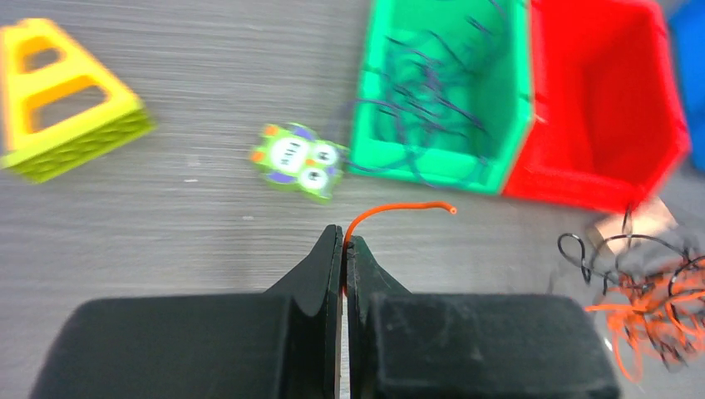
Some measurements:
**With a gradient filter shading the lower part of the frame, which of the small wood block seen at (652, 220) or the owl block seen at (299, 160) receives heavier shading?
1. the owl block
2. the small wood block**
2. the small wood block

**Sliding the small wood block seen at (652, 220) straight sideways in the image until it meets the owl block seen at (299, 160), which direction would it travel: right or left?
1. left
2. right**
1. left

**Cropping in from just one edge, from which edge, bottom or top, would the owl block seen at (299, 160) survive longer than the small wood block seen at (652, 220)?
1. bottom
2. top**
1. bottom

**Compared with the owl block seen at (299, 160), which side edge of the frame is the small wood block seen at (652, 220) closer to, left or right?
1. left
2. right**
2. right

